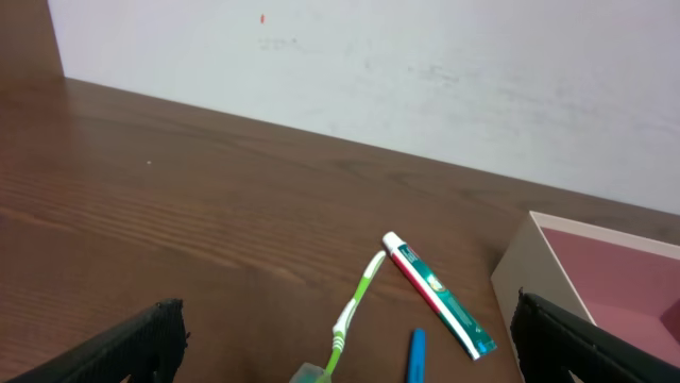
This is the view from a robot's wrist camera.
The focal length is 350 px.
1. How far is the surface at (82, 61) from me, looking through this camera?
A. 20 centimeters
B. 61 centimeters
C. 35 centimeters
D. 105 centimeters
B
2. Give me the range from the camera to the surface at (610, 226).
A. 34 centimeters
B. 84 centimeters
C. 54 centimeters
C
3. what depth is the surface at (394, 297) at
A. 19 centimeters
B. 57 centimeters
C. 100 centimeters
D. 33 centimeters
D
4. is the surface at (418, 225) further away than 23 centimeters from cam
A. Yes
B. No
A
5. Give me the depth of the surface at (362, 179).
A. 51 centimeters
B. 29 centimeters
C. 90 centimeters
A
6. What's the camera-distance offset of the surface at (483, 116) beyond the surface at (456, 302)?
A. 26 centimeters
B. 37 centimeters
A
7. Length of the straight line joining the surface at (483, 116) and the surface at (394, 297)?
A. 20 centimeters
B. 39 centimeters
B
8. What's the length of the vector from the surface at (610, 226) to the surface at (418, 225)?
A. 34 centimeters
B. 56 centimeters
A
